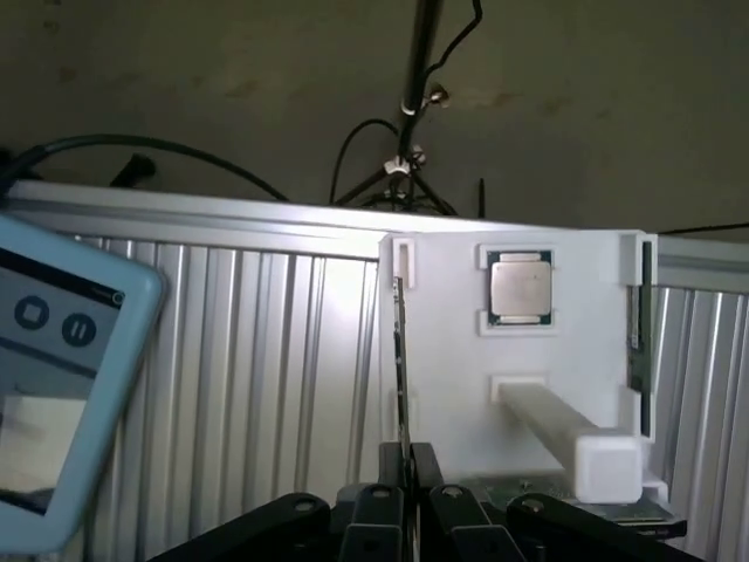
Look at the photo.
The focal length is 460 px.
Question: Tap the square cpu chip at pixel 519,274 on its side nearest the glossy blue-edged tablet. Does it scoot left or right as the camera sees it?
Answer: right

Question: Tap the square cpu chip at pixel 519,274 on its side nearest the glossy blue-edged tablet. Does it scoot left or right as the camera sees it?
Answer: right

